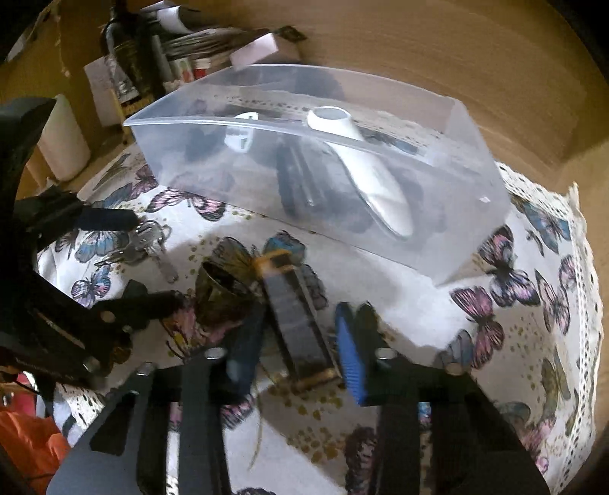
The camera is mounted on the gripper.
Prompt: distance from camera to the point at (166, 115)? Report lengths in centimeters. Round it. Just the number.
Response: 16

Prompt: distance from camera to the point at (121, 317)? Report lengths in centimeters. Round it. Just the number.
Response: 9

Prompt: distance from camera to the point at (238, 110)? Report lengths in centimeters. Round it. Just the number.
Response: 26

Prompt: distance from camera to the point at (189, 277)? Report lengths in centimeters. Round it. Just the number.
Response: 14

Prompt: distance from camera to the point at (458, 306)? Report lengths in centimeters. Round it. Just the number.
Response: 12

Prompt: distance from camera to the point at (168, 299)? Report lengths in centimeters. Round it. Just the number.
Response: 12

